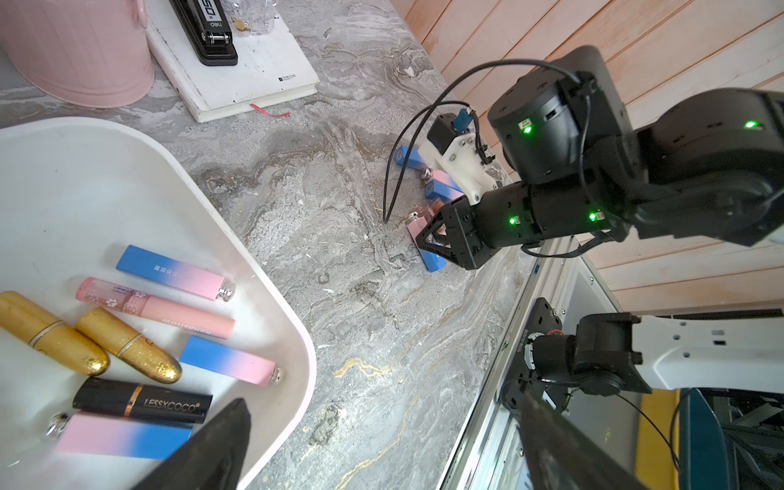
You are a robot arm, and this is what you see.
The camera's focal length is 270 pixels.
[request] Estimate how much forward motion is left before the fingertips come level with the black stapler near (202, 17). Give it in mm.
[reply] 245 mm
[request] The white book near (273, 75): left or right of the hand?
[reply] left
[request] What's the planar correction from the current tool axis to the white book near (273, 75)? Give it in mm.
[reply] 124 mm left / 113 mm up
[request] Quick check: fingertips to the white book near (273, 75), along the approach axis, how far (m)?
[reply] 0.296 m
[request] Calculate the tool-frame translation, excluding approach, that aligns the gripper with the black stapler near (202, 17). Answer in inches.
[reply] 6.4 in left / 6.0 in up
